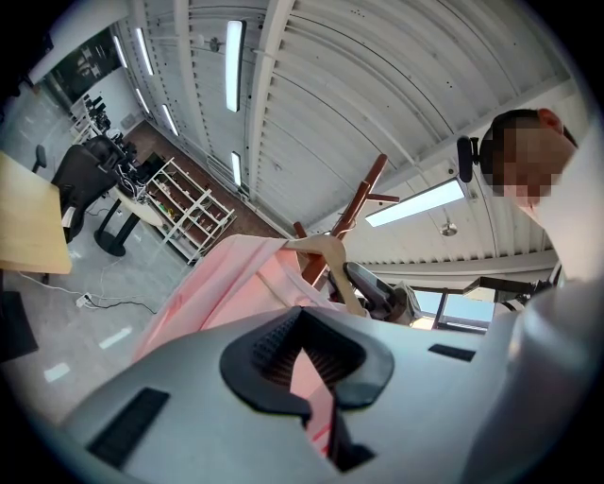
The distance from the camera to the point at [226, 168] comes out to 3.34 m.
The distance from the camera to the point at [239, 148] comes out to 2.61 m.
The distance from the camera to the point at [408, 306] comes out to 0.17 m.
